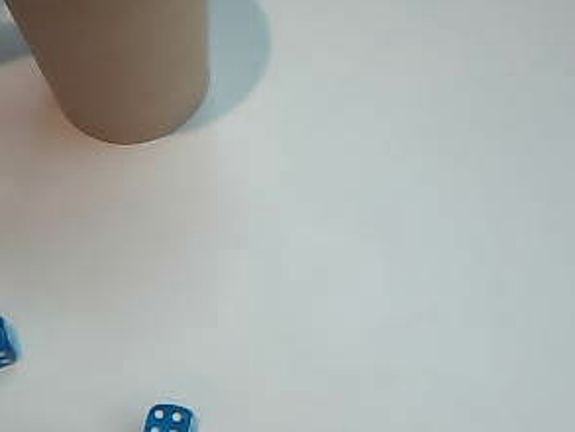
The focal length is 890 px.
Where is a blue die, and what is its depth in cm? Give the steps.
Pixel: (171, 423)
Edge pixels: (144, 431), (195, 431)
Size in pixels = 195 − 144 = 51 px
Actual size ≈ 1.3 cm
Depth = focal length × actual size / size in pixels = 890 × 1.3 / 51 = 22.7 cm
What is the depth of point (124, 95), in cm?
27.1
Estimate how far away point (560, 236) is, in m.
0.26
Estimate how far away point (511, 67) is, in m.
0.29
